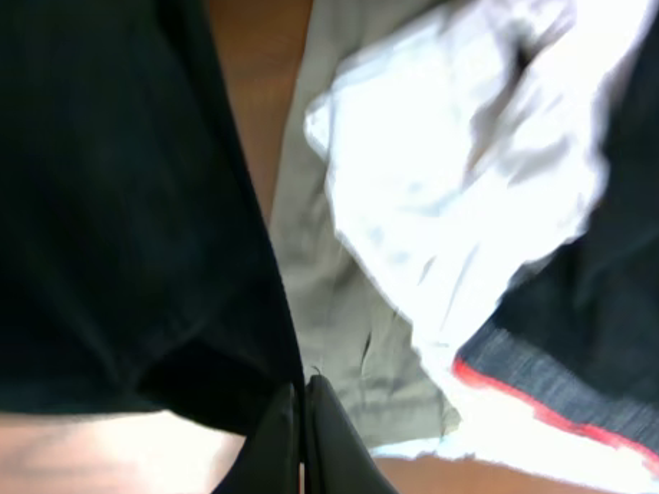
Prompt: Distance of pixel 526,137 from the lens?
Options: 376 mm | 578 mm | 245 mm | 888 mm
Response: 245 mm

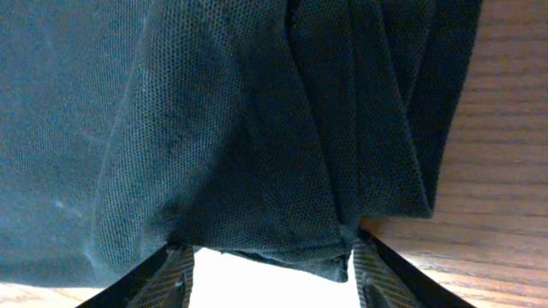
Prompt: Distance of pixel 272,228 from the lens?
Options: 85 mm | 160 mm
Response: 85 mm

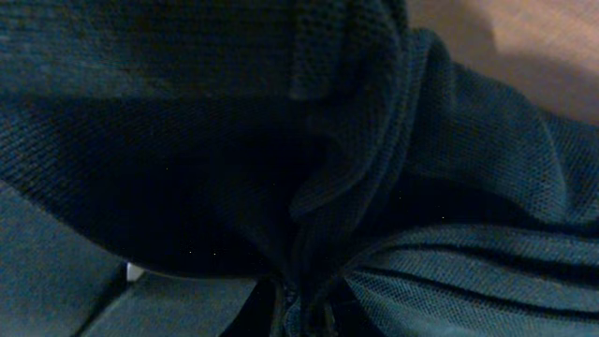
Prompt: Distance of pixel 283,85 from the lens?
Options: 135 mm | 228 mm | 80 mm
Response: 80 mm

